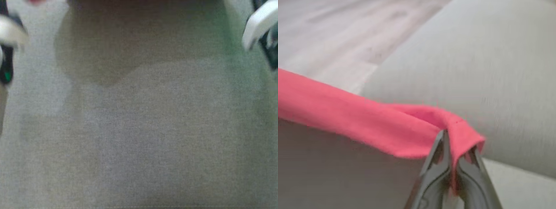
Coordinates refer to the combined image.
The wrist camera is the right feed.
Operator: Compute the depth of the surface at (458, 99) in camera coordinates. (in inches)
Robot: 16.4 in
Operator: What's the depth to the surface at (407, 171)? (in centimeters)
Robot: 25.8 cm
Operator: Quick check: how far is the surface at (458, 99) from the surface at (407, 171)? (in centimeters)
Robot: 20.1 cm
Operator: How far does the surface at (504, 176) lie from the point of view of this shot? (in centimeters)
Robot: 26.5 cm
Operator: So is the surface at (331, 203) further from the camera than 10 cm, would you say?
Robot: yes
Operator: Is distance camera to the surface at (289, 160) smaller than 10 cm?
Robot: no
